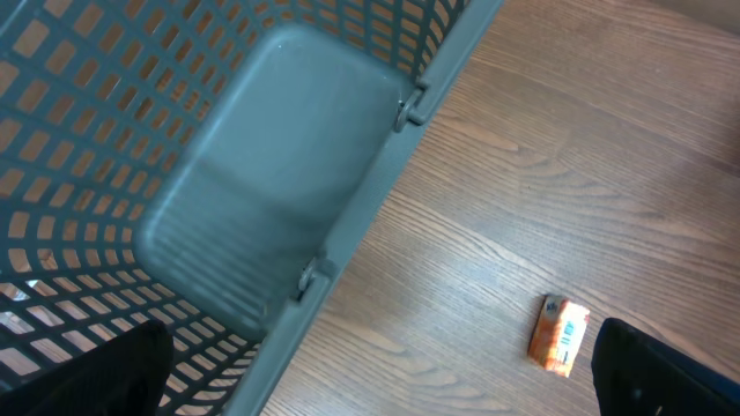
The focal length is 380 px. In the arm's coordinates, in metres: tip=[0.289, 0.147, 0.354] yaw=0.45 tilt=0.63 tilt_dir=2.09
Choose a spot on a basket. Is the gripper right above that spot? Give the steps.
Basket: pixel (359, 220)
Going straight down, the gripper lands at: (385, 289)
Error right in the picture ≈ -0.010 m
Error up in the picture ≈ 0.045 m
Picture right, in the arm's axes = (cos(yaw), sin(yaw)) = (cos(0.45), sin(0.45)) = (0.900, 0.435)
Picture up, in the arm's axes = (-sin(yaw), cos(yaw)) = (-0.435, 0.900)
Move = error right × picture right + error up × picture up = -0.010 × (0.900, 0.435) + 0.045 × (-0.435, 0.900) = (-0.029, 0.036) m
Target = tip + move = (0.289, 0.147) + (-0.029, 0.036) = (0.260, 0.183) m
Length of the move = √((-0.029)² + 0.036²) = 0.046 m
Lined up (within 0.02 m)? 0.046 ≥ 0.02, so no
